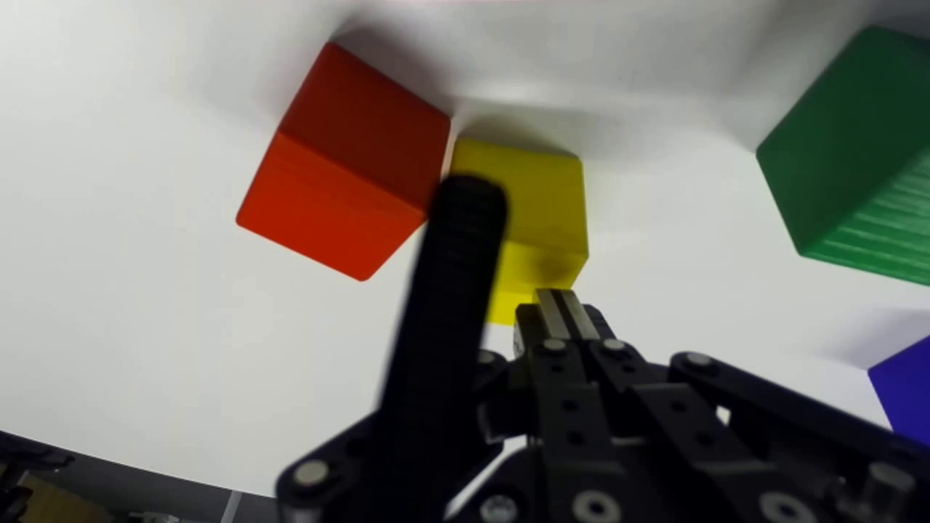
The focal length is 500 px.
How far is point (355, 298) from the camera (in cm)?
29.1
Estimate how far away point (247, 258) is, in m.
0.271
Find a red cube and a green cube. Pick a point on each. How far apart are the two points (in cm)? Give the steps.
Red cube: pixel (333, 159), depth ≈ 14.4 cm
Green cube: pixel (849, 145), depth ≈ 14.0 cm
Offset across the image ≈ 14.6 cm
Depth offset = 14.4 - 14.0 = 0.4 cm
Straight-line distance = sqrt(offset across the image^2 + depth offset^2) = sqrt(14.6^2 + 0.4^2) = 14.6 cm
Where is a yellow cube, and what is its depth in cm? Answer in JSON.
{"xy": [549, 196], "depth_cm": 17.8}
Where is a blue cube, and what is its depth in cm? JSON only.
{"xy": [907, 391], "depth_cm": 26.0}
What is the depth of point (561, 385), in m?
0.102
